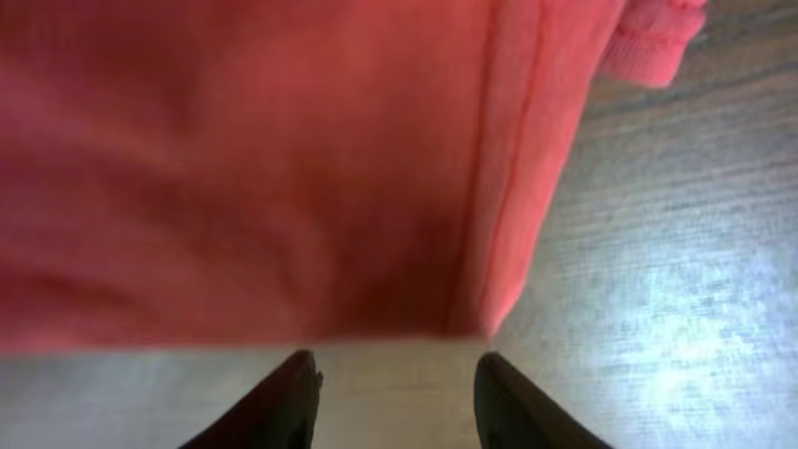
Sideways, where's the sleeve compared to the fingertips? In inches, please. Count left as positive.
-2.3
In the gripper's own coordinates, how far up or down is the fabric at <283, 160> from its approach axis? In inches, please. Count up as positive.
1.6
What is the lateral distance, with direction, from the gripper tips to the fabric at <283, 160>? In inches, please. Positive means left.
1.2
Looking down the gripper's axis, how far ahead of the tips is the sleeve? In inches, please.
1.1
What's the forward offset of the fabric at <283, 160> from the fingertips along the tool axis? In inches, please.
1.4
